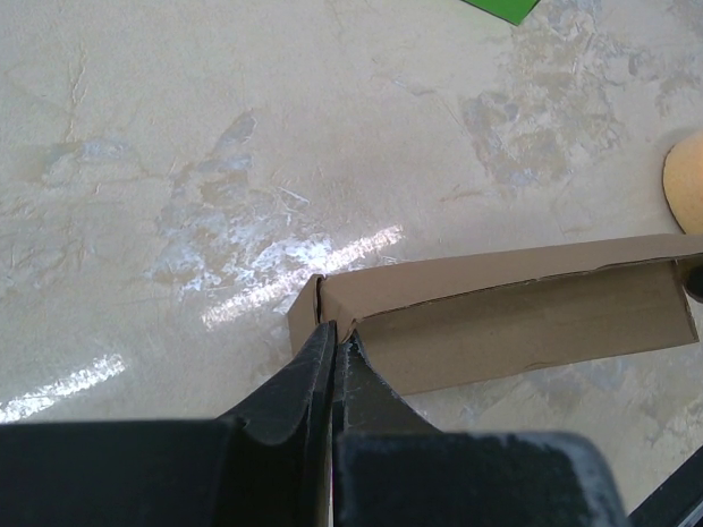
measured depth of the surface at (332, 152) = 28.3 centimeters
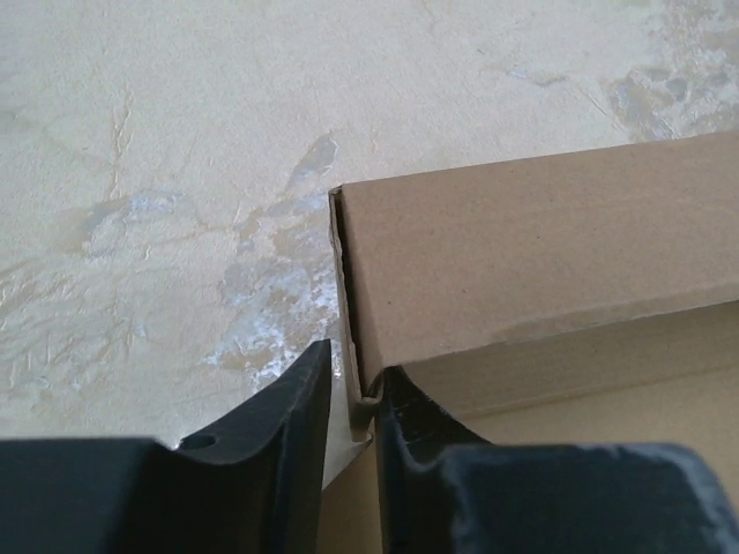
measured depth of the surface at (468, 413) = 17.4 centimeters
